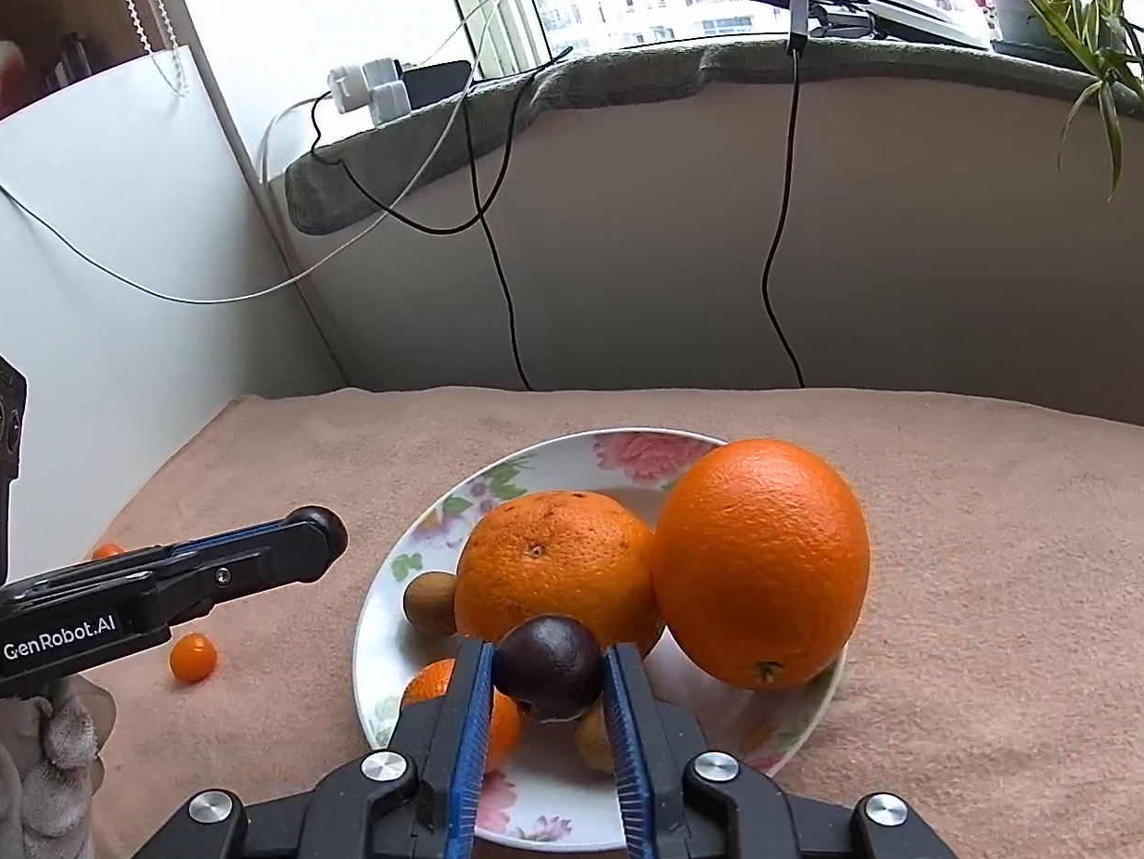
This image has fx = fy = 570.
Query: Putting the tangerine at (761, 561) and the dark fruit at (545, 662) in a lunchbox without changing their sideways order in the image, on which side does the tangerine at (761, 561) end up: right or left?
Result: right
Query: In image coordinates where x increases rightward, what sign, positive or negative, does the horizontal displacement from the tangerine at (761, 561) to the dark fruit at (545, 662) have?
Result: negative
